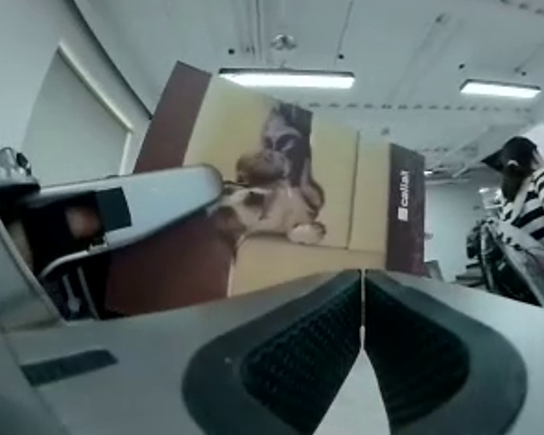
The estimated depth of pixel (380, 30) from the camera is 1.9 m.
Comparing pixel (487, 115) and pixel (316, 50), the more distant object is pixel (487, 115).
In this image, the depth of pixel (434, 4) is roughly 1.4 m.
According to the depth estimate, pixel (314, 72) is 2.1 m from the camera.
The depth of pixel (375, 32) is 1.9 m.
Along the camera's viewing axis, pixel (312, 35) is 2.1 m out.
